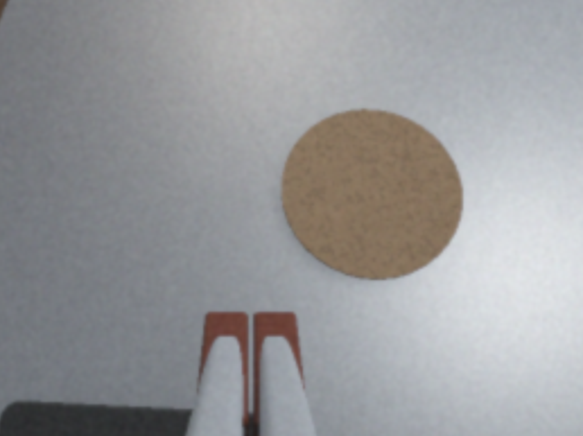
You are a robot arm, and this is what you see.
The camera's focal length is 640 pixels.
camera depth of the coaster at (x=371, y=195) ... 36 cm
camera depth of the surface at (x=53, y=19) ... 39 cm
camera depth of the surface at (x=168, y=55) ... 39 cm
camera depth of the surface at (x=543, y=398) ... 34 cm
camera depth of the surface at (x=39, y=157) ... 36 cm
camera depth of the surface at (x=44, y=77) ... 38 cm
